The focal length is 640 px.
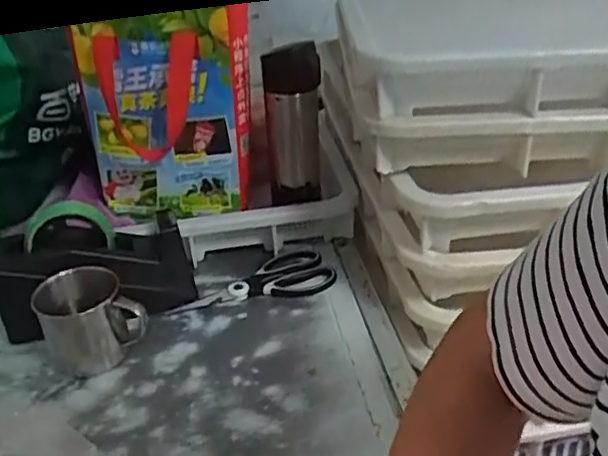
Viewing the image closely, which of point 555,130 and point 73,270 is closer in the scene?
point 555,130

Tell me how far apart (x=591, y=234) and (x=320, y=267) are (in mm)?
469

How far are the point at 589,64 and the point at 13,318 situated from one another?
2.005 feet

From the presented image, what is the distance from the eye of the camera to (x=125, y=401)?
0.601m

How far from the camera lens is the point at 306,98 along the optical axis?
2.415ft

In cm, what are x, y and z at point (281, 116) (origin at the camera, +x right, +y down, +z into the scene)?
(-2.6, -13.1, 74.7)

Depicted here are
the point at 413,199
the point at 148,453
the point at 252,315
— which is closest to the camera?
the point at 148,453

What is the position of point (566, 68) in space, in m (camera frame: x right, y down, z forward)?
(0.230, -0.140, 0.558)

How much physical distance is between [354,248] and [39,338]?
15.00 inches

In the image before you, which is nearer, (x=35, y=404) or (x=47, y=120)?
(x=35, y=404)

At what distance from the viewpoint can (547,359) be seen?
34.0 cm

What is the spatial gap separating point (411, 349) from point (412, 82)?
0.293 meters

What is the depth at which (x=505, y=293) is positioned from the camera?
377 millimetres

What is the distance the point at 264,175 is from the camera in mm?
864

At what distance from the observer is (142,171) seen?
0.763m

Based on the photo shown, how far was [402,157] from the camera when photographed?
2.000 ft

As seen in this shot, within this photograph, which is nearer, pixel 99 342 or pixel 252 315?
pixel 99 342

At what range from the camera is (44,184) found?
2.881 feet

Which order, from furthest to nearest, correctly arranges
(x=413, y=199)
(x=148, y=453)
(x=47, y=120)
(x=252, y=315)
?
(x=47, y=120) → (x=252, y=315) → (x=413, y=199) → (x=148, y=453)

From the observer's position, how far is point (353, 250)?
805 mm

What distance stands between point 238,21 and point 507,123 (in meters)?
0.281

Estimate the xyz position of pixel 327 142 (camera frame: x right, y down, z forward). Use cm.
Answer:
(2.9, -10.7, 79.3)

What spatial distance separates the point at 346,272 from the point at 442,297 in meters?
0.140
